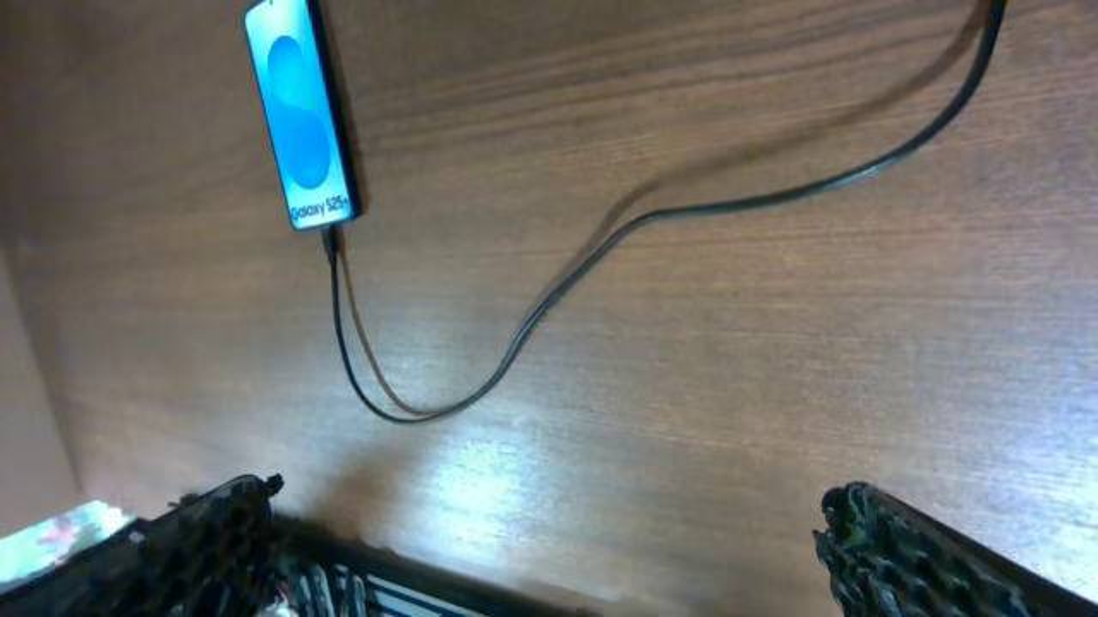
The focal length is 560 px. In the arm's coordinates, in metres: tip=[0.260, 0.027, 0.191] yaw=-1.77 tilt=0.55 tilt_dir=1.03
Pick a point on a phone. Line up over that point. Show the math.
Phone: pixel (283, 26)
Where the gripper would land: (758, 291)
Offset right in the image ~ -0.323 m
Offset up in the image ~ 0.150 m
Image right, in the arm's axes = (cos(yaw), sin(yaw)) = (cos(-1.77), sin(-1.77)) = (-0.198, -0.980)
Image up, in the arm's axes = (-sin(yaw), cos(yaw)) = (0.980, -0.198)
Move = offset right * image right + offset up * image up = -0.323 * (-0.198, -0.980) + 0.150 * (0.980, -0.198) = (0.211, 0.287) m
Goal = tip + move = (0.260, 0.027) + (0.211, 0.287) = (0.471, 0.314) m
Distance to move = sqrt(0.211**2 + 0.287**2) = 0.356 m
Lined up before the move (within 0.02 m)? 0.356 >= 0.02, so no
